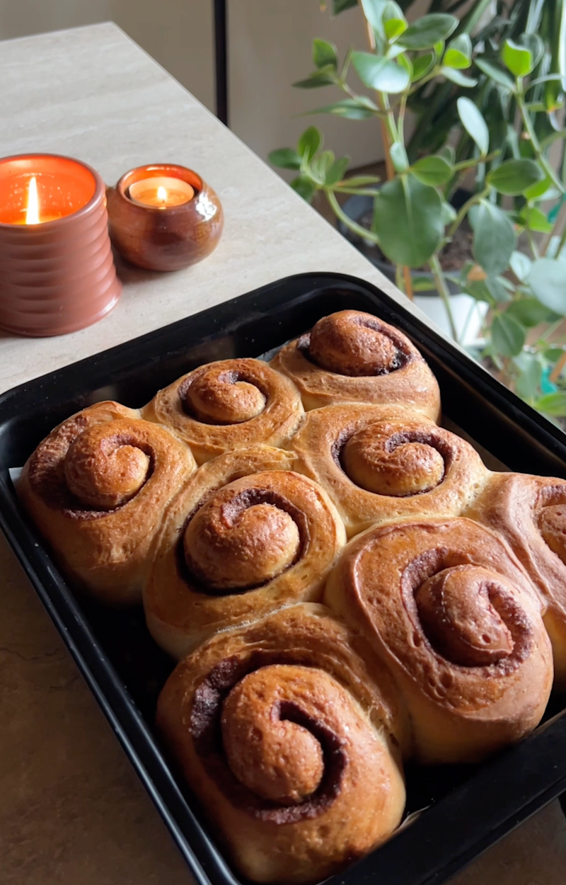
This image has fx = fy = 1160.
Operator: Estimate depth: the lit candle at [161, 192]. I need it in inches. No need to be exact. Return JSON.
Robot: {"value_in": 29}
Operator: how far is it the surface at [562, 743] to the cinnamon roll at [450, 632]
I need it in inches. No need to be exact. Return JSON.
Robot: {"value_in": 3}
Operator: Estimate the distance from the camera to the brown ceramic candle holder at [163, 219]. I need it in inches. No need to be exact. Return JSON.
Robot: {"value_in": 28}
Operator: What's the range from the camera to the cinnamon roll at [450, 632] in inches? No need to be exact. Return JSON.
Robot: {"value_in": 20}
